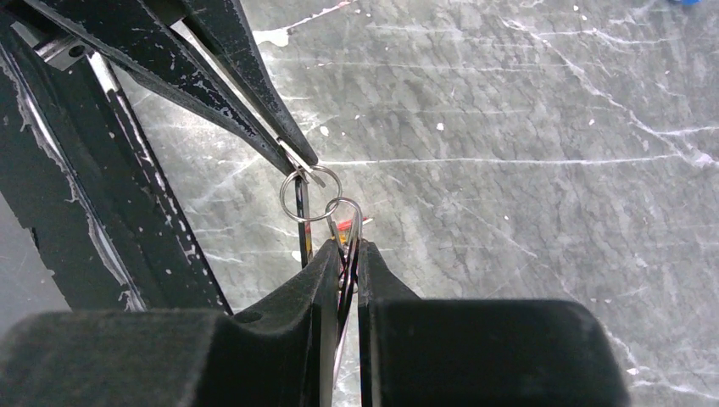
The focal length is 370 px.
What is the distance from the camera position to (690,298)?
340 mm

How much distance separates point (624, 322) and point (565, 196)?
0.452 feet

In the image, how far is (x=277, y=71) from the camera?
28.9cm

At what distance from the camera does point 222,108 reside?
116mm

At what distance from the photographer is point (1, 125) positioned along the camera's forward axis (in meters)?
0.278

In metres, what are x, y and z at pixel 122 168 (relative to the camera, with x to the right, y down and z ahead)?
(-0.195, -0.027, 0.292)

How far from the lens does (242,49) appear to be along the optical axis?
0.110 meters

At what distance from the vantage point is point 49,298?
0.301 metres

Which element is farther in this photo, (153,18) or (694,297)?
(694,297)

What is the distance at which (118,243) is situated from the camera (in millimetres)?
299

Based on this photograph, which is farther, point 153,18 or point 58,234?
point 58,234

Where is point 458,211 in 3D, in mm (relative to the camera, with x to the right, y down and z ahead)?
(79, 8, 314)

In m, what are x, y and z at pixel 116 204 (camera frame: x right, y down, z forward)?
(-0.202, 0.002, 0.295)

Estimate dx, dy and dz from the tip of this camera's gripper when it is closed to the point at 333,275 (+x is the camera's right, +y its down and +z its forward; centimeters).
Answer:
(-0.3, 0.2, -4.7)

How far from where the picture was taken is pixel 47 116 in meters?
0.281

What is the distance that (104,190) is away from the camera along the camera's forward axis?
293mm

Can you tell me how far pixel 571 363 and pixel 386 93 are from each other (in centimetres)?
28.4

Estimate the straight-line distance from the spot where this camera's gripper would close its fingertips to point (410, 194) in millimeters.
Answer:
168

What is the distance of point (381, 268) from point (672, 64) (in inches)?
13.78

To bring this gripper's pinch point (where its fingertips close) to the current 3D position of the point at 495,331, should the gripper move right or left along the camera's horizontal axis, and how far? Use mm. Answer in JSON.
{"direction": "right", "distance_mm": 17}

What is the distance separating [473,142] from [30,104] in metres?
0.348

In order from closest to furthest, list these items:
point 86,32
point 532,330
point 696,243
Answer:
point 532,330 → point 86,32 → point 696,243

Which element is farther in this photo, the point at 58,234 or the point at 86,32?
the point at 58,234

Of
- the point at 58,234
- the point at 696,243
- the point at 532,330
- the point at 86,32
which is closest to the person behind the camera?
the point at 532,330

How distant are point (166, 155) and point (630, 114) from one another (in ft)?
1.272

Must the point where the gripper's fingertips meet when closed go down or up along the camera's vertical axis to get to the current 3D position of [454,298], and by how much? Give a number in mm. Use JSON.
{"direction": "down", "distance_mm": 67}

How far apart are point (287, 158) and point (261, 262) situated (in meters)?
0.193
